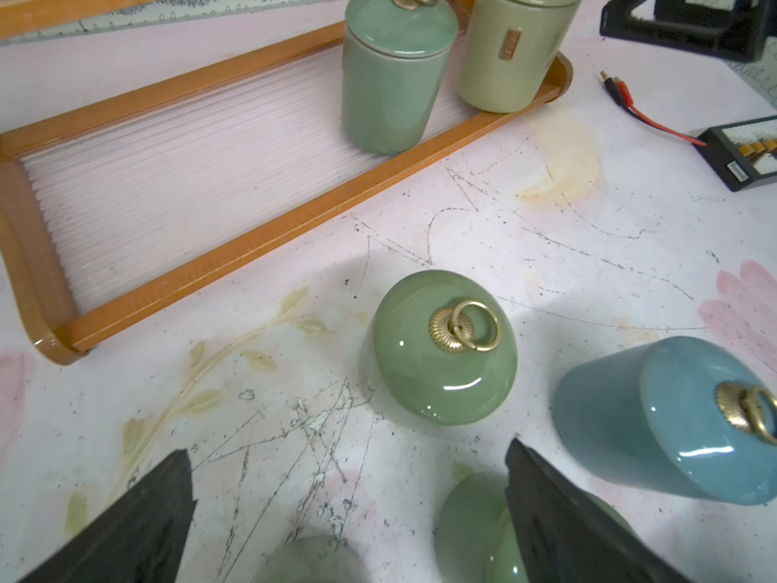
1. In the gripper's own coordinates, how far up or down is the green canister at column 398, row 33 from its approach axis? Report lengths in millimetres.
128 mm up
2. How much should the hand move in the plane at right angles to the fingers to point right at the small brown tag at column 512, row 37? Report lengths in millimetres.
126 mm to the right; 134 mm up
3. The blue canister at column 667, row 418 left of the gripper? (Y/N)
N
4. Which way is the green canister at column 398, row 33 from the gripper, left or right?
right
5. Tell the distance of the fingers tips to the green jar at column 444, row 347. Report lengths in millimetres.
77 mm
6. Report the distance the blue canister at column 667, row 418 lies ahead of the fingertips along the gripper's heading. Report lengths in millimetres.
52 mm
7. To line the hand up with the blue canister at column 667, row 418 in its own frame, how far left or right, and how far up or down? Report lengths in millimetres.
154 mm to the right; 39 mm down
